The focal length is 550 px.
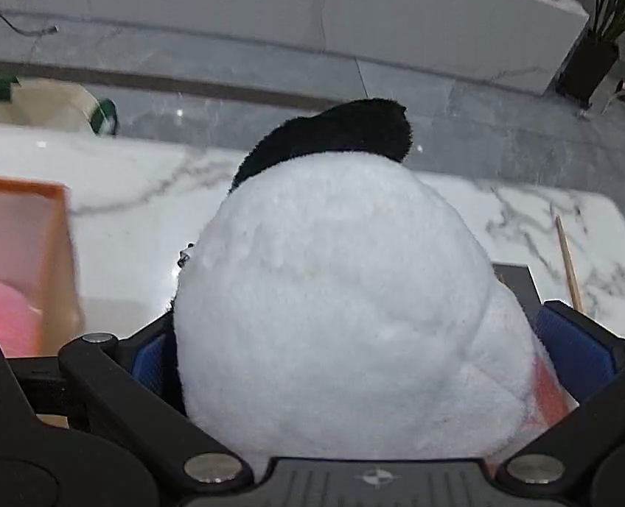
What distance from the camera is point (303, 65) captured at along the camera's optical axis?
1283 millimetres

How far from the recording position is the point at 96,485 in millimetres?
60

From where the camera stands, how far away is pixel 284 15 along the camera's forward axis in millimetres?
1233

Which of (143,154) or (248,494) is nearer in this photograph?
(248,494)

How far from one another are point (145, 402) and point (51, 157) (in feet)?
1.215

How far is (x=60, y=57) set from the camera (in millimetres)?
1063

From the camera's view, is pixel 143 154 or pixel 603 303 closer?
pixel 143 154

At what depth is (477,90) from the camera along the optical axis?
1.447m

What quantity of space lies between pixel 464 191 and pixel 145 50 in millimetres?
931

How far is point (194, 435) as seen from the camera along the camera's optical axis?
7.4cm

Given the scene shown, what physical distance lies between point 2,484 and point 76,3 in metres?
1.325

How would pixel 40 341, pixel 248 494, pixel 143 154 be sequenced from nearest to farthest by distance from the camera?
pixel 248 494 → pixel 40 341 → pixel 143 154

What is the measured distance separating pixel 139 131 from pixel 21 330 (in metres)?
0.813

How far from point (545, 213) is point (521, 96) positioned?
113.8 centimetres

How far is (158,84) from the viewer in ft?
3.604

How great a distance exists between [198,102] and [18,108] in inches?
23.62

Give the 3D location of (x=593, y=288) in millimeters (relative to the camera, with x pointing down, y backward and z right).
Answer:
(38, -464, 258)

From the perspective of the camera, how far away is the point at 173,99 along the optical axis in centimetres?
108.6

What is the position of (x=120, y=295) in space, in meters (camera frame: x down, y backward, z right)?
(0.030, -0.343, -0.125)

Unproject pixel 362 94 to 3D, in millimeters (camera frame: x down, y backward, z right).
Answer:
(-379, -1275, 116)

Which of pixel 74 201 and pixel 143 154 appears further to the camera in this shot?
pixel 143 154

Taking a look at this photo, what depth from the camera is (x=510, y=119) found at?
4.585ft

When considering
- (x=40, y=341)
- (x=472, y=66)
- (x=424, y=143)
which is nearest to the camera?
(x=40, y=341)
